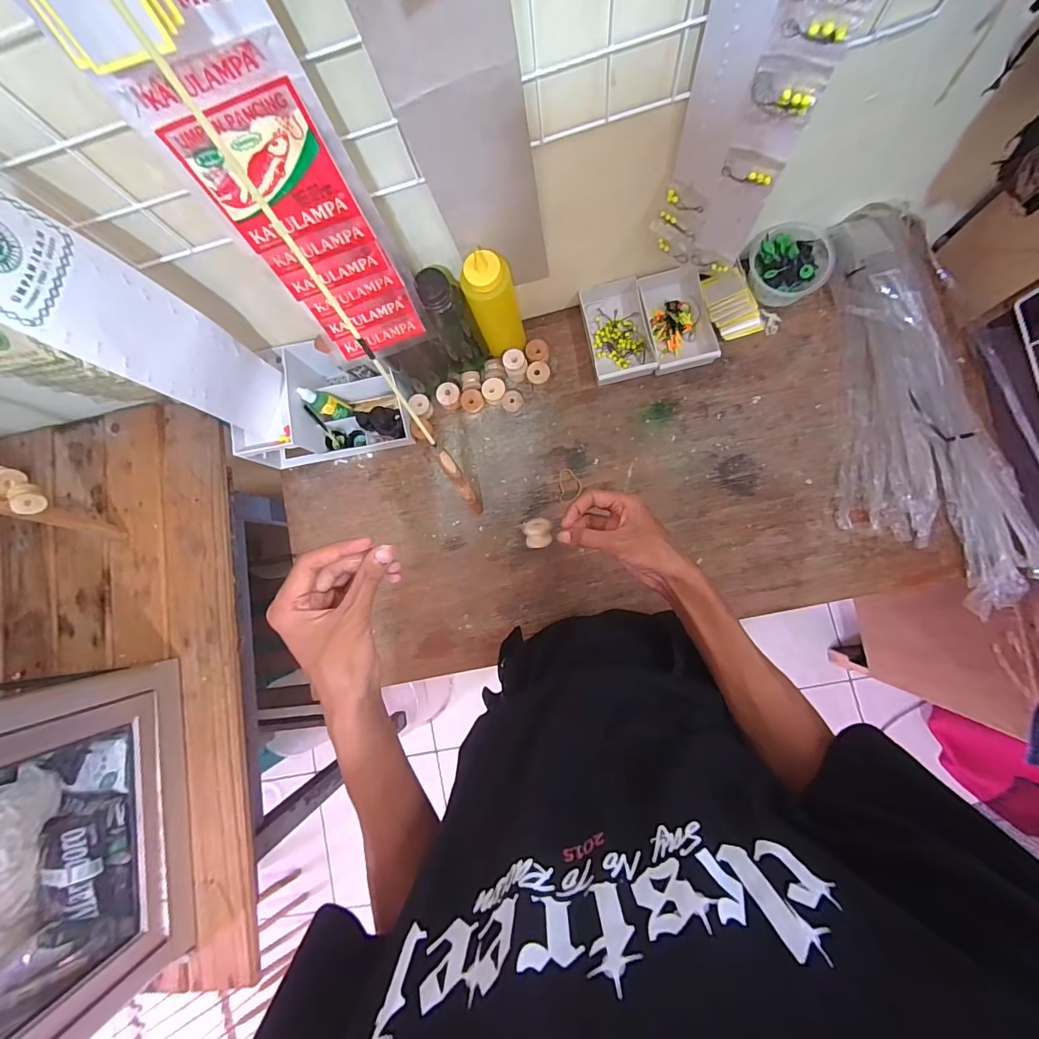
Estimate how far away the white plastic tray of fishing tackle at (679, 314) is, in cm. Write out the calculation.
Endpoints: (667, 270), (691, 368)
Physical span ≈ 14.3 cm
Span in the image = √((691 − 667)² + (368 − 270)²) = 101 px
Focal length ≈ 460 px
Distance = focal length × physical span / span in the image = 460 × 14.3 / 101 = 65.1 cm
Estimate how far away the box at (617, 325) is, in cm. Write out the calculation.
Endpoints: (606, 284), (628, 379)
Physical span ≈ 14.3 cm
Span in the image = √((628 − 606)² + (379 − 284)²) = 98 px
Distance = focal length × physical span / span in the image = 460 × 14.3 / 98 = 67.1 cm
